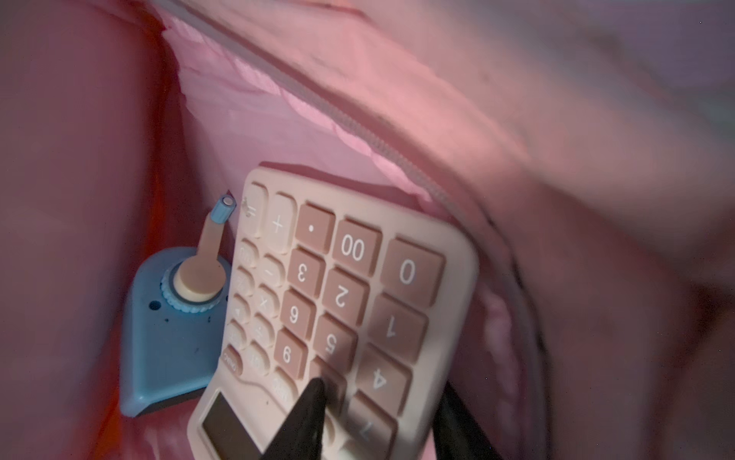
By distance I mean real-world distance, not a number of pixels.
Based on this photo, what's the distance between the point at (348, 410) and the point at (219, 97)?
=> Approx. 5.3 inches
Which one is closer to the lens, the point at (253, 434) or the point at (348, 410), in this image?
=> The point at (348, 410)
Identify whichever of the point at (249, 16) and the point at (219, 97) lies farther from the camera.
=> The point at (219, 97)
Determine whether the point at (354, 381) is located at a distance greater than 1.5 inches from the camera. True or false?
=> True
